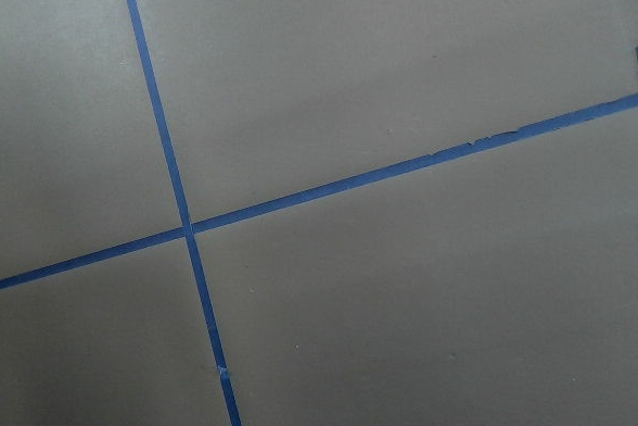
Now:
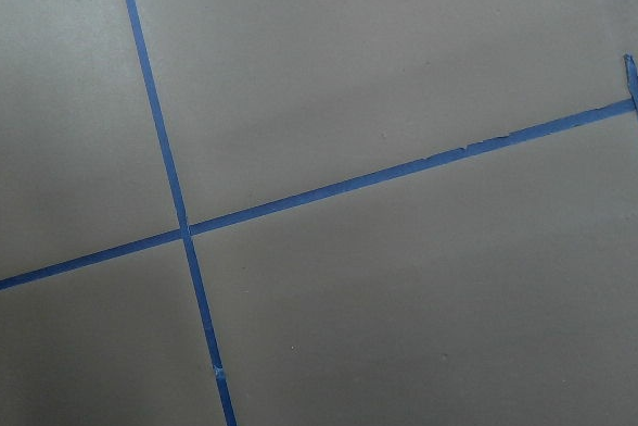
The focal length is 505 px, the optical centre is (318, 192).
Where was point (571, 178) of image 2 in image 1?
[581, 174]
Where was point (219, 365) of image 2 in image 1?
[223, 364]
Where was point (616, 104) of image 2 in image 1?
[628, 98]
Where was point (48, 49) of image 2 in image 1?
[47, 44]
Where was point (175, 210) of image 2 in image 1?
[177, 208]
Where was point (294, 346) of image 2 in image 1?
[299, 345]
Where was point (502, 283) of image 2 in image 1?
[511, 280]
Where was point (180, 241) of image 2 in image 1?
[183, 239]
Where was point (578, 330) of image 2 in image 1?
[589, 329]
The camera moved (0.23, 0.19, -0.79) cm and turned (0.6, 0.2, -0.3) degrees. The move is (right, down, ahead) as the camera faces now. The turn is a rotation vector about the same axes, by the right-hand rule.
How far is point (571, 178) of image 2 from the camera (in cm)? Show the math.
Same point in image 1: (581, 174)
Lens distortion: small
With the camera's turn undone = (581, 174) rotated by (-0.6, -0.2, 0.3) degrees = (579, 181)
Parallax in x = 579 - 571 = 8 px, too small to triangulate
Depth by eye ≈ 39.8 cm
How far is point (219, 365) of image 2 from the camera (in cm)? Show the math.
Same point in image 1: (223, 364)
Lens distortion: small
With the camera's turn undone = (223, 364) rotated by (-0.6, -0.2, 0.3) degrees = (220, 370)
Parallax in y = 370 - 365 = 5 px, too small to triangulate
Depth by eye ≈ 47.1 cm
